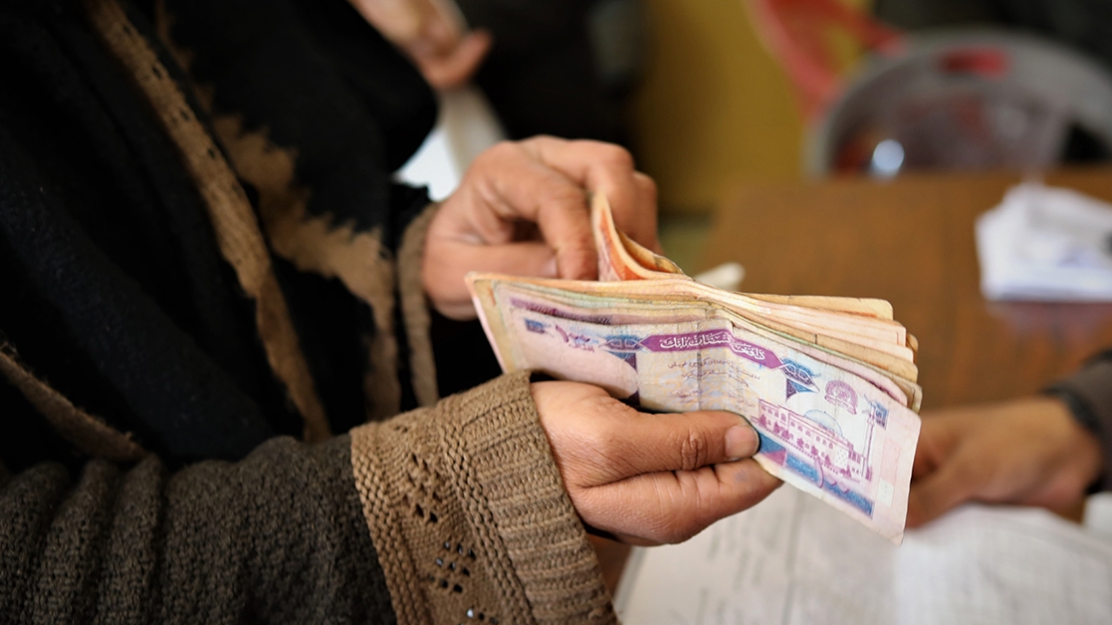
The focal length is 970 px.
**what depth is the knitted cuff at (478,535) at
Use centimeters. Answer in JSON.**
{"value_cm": 32}

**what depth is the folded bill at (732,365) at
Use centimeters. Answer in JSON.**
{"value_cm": 32}

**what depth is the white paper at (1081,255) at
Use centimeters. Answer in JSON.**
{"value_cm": 65}

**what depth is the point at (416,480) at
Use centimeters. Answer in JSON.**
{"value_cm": 32}

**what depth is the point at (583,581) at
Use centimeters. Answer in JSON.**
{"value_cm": 32}

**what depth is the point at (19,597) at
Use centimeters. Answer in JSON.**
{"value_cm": 29}

